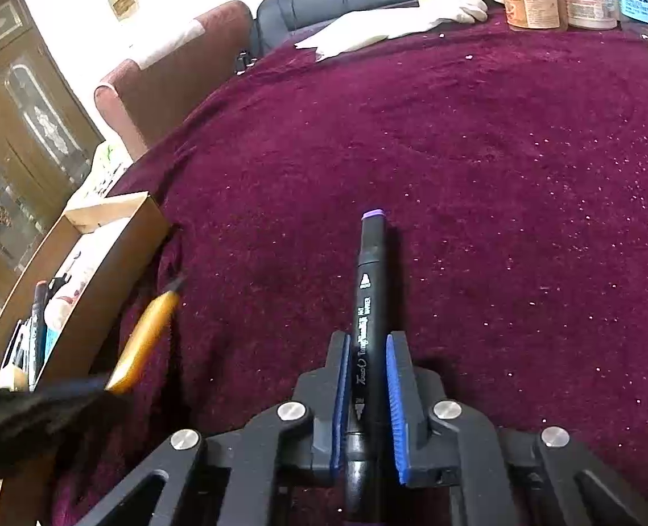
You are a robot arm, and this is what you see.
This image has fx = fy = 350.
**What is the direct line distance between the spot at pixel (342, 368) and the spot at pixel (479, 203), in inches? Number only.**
4.8

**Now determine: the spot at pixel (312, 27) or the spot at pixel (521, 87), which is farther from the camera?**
spot at pixel (312, 27)

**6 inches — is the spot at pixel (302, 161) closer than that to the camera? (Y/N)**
N

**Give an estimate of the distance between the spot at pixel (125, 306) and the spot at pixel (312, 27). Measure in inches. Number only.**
60.9

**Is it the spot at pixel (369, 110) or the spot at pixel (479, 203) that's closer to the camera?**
spot at pixel (479, 203)

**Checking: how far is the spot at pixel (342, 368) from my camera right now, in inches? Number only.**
3.8

